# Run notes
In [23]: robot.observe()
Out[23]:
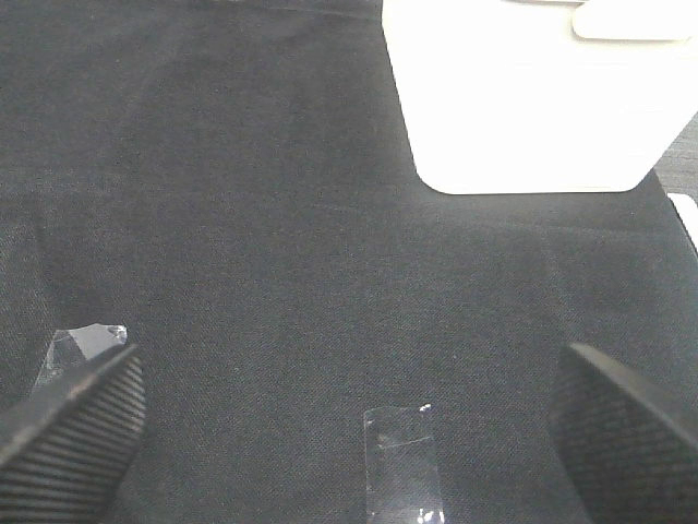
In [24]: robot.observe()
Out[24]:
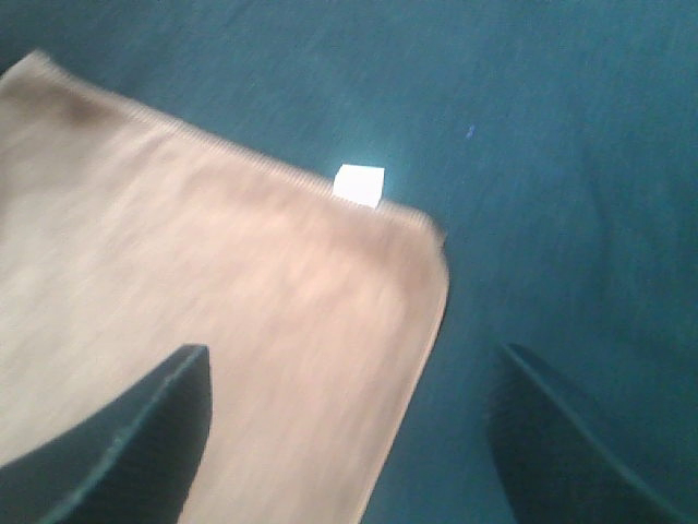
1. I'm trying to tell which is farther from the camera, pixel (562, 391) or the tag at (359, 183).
The tag at (359, 183)
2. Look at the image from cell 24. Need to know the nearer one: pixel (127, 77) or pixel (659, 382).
Pixel (659, 382)
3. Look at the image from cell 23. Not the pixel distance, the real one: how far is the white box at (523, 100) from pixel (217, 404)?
~30.5 centimetres
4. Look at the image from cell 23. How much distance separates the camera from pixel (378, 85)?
~58.9 centimetres
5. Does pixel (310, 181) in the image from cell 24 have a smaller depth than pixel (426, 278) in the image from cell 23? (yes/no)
Yes
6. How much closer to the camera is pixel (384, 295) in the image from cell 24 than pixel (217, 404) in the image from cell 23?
5.8 centimetres
